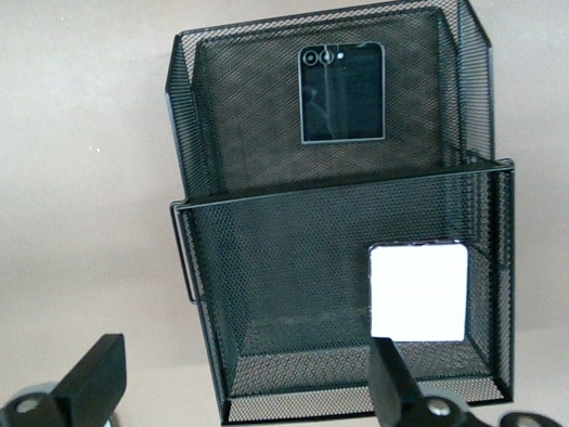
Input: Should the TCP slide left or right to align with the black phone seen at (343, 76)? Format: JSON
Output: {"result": "right"}
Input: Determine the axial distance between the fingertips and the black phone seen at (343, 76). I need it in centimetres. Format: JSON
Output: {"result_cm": 21}
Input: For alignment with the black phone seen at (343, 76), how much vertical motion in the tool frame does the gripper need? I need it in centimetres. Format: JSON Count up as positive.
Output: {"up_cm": 14}
